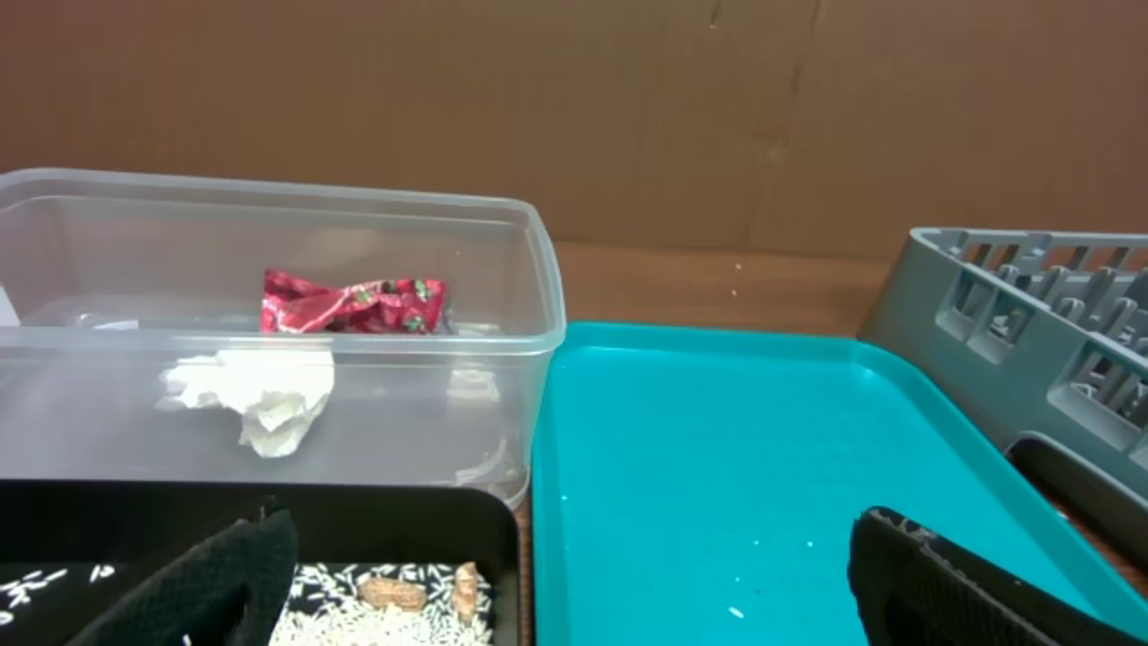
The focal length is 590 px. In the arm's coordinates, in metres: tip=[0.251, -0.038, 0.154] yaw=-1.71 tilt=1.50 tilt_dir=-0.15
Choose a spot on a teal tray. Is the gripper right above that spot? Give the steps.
Teal tray: at (727, 438)
Spot straight below the gripper: below the image
Error right in the image ≈ 0.121 m
Error up in the image ≈ 0.222 m
Image right, in the arm's axes = (cos(yaw), sin(yaw)) = (cos(-1.71), sin(-1.71)) = (-0.139, -0.990)
Image up, in the arm's axes = (-sin(yaw), cos(yaw)) = (0.990, -0.139)
Move = error right × image right + error up × image up = 0.121 × (-0.139, -0.990) + 0.222 × (0.990, -0.139) = (0.203, -0.151) m
Target = tip + move = (0.251, -0.038) + (0.203, -0.151) = (0.454, -0.189) m
Length of the move = √(0.203² + (-0.151)²) = 0.253 m
Lined up (within 0.02 m)? 0.253 ≥ 0.02, so no
